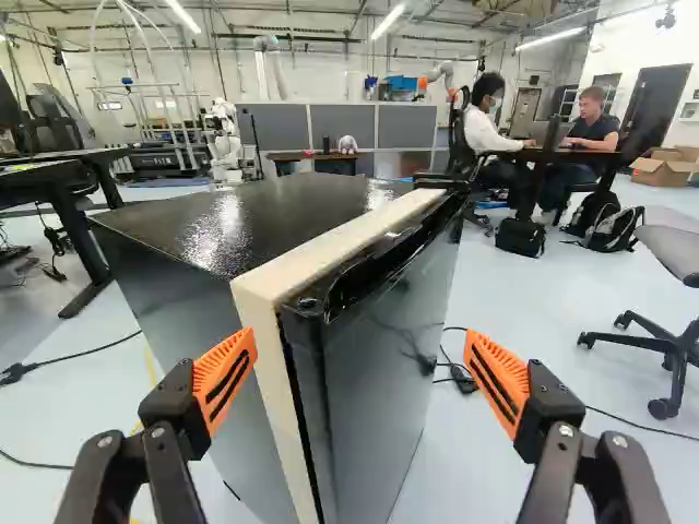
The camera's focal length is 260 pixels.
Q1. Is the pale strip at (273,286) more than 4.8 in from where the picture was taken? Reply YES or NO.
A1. YES

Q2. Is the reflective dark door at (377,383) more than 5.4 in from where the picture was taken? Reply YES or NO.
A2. YES

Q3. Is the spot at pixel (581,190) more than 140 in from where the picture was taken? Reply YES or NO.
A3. NO

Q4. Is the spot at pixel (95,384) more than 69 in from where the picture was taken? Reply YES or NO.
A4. NO

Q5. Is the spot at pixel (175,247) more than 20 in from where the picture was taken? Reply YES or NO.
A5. NO

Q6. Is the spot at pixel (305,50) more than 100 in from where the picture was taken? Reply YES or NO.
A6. YES

